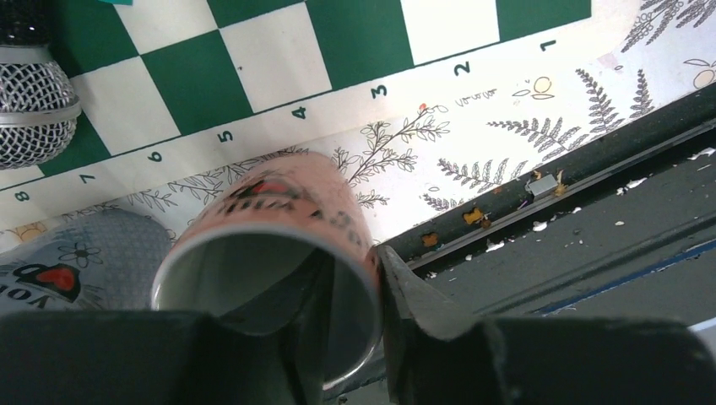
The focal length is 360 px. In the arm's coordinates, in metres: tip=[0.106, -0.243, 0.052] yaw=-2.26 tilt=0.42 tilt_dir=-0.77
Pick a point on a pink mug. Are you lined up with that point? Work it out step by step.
Pink mug: at (278, 218)
Spot straight below the gripper: (354, 252)
Offset right in the picture ≈ -0.021 m
Offset up in the picture ≈ 0.037 m
Picture right, in the arm's axes = (cos(yaw), sin(yaw)) = (cos(-2.26), sin(-2.26)) = (-0.636, -0.772)
Picture up, in the arm's axes = (-sin(yaw), cos(yaw)) = (0.772, -0.636)
Move = offset right · picture right + offset up · picture up = -0.021 · (-0.636, -0.772) + 0.037 · (0.772, -0.636) = (0.042, -0.007) m
New position = tip + move = (0.106, -0.243) + (0.042, -0.007) = (0.148, -0.250) m
Distance to move = √(0.042² + (-0.007)²) = 0.043 m
Lined up (within 0.02 m)? 0.043 ≥ 0.02, so no
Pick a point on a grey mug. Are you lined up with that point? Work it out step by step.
Grey mug: at (77, 261)
Spot straight below the gripper: (354, 252)
Offset right in the picture ≈ -0.105 m
Offset up in the picture ≈ 0.004 m
Picture right, in the arm's axes = (cos(yaw), sin(yaw)) = (cos(-2.26), sin(-2.26)) = (-0.636, -0.772)
Picture up, in the arm's axes = (-sin(yaw), cos(yaw)) = (0.772, -0.636)
Move = offset right · picture right + offset up · picture up = -0.105 · (-0.636, -0.772) + 0.004 · (0.772, -0.636) = (0.070, 0.079) m
New position = tip + move = (0.106, -0.243) + (0.070, 0.079) = (0.176, -0.164) m
Distance to move = √(0.070² + 0.079²) = 0.106 m
Lined up (within 0.02 m)? 0.106 ≥ 0.02, so no
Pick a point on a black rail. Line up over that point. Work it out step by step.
Black rail: at (549, 211)
Spot straight below the gripper: (354, 252)
Offset right in the picture ≈ 0.107 m
Offset up in the picture ≈ -0.007 m, ignoring height (the point only appears above the landing spot because of the viewpoint)
Picture right, in the arm's axes = (cos(yaw), sin(yaw)) = (cos(-2.26), sin(-2.26)) = (-0.636, -0.772)
Picture up, in the arm's axes = (-sin(yaw), cos(yaw)) = (0.772, -0.636)
Move = offset right · picture right + offset up · picture up = 0.107 · (-0.636, -0.772) + (-0.007) · (0.772, -0.636) = (-0.073, -0.078) m
New position = tip + move = (0.106, -0.243) + (-0.073, -0.078) = (0.033, -0.321) m
Distance to move = √((-0.073)² + (-0.078)²) = 0.107 m
Lined up already (within 0.02 m)? 0.107 ≥ 0.02, so no
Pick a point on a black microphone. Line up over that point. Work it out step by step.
Black microphone: at (29, 101)
Spot straight below the gripper: (354, 252)
Offset right in the picture ≈ -0.114 m
Offset up in the picture ≈ 0.060 m
Picture right, in the arm's axes = (cos(yaw), sin(yaw)) = (cos(-2.26), sin(-2.26)) = (-0.636, -0.772)
Picture up, in the arm's axes = (-sin(yaw), cos(yaw)) = (0.772, -0.636)
Move = offset right · picture right + offset up · picture up = -0.114 · (-0.636, -0.772) + 0.060 · (0.772, -0.636) = (0.119, 0.050) m
New position = tip + move = (0.106, -0.243) + (0.119, 0.050) = (0.225, -0.193) m
Distance to move = √(0.119² + 0.050²) = 0.129 m
Lined up already (within 0.02 m)? 0.129 ≥ 0.02, so no
